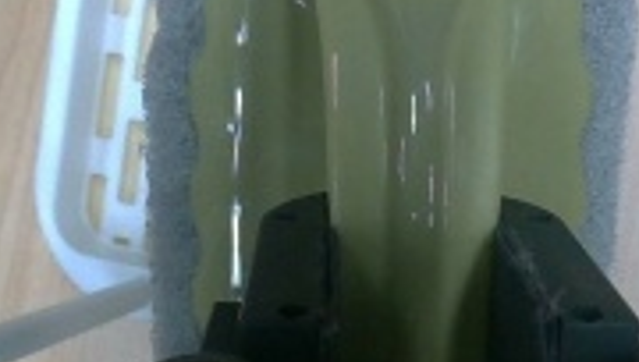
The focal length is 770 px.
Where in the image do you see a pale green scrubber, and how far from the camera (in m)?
(388, 79), 0.095 m

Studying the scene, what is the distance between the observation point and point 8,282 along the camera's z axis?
0.228 metres

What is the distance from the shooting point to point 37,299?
226 millimetres

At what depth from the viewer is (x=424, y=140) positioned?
94 mm

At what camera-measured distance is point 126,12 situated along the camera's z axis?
0.204m

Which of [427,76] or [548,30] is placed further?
[548,30]

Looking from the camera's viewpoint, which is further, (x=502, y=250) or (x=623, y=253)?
(x=623, y=253)

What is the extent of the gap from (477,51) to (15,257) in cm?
17.5

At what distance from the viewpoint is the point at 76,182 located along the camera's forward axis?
0.202 m

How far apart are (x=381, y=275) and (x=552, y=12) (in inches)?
1.92

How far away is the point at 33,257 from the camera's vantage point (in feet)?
0.739

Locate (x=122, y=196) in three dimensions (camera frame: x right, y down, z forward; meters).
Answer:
(-0.052, 0.005, 0.205)

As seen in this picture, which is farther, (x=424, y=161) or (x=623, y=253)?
(x=623, y=253)

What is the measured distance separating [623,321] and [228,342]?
0.042 m

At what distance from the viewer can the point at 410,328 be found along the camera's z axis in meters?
0.094

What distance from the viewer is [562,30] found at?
0.116m

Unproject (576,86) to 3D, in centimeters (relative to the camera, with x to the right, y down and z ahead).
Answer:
(4.0, -1.4, 11.9)
